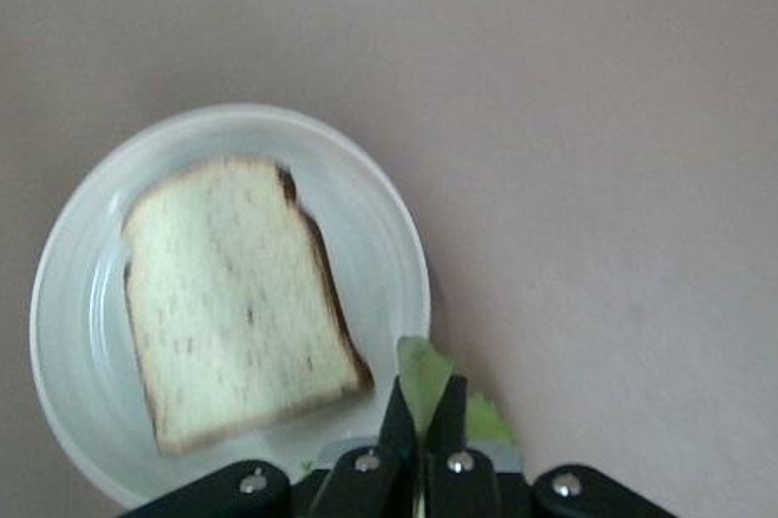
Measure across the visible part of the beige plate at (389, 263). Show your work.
Physical span ≈ 19.9 cm
Edge pixels: (28, 332), (426, 263)
Span in pixels = √((426 − 28)² + (332 − 263)²) = 404 px
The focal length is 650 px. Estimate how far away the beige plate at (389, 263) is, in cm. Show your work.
Distance from the camera = focal length × physical span / span in pixels = 650 × 19.9 / 404 = 32.0 cm
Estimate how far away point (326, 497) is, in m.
0.108
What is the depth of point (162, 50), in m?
0.360
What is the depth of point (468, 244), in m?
0.336
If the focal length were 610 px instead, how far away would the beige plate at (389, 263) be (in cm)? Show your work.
Distance from the camera = focal length × physical span / span in pixels = 610 × 19.9 / 404 = 30.0 cm
